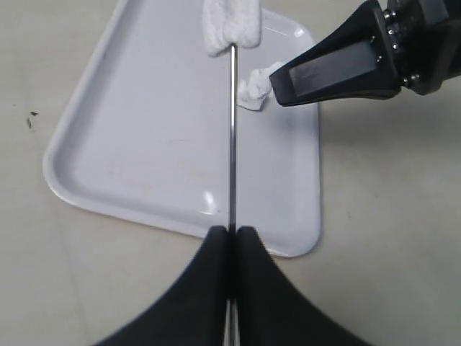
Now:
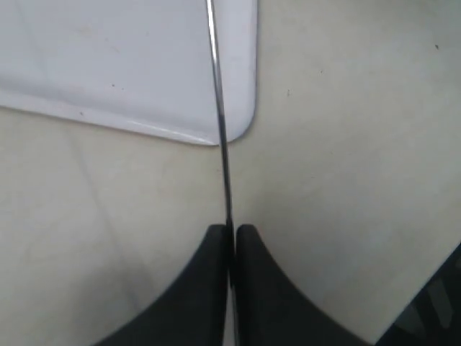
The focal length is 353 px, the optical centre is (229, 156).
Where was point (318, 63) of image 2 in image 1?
[374, 192]
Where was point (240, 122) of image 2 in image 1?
[309, 239]
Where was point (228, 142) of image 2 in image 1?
[299, 255]
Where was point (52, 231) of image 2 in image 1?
hidden
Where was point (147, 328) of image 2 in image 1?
on the gripper
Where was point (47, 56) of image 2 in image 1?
[177, 191]
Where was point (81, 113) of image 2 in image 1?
[195, 230]
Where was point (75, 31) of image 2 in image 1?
[194, 174]
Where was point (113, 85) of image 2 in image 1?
[216, 210]
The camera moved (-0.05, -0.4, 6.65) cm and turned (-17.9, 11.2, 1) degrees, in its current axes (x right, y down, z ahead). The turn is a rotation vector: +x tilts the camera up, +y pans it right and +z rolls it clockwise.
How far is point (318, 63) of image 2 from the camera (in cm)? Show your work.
Match in image 1: (374, 192)
Lens distortion: small
With the camera's turn undone = (374, 192) rotated by (17.9, -11.2, -1) degrees = (299, 79)
Parallax in x = 299 - 318 = -19 px
Pixels from centre = 299 - 229 = 70 px
Depth = (focal length * move right - pixels from centre * move ahead) / parallax = (353 * (-0.05) - 70 * 6.65) / (-19) = (-17.65 - 465.5) / (-19) = -483.15 / (-19) = 25.4 cm
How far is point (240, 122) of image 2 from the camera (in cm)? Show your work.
Match in image 1: (309, 239)
Lens distortion: small
With the camera's turn undone = (309, 239) rotated by (17.9, -11.2, -1) degrees = (238, 125)
Parallax in y = 125 - 122 = 3 px, too small to triangulate
Depth ~ 20.3 cm
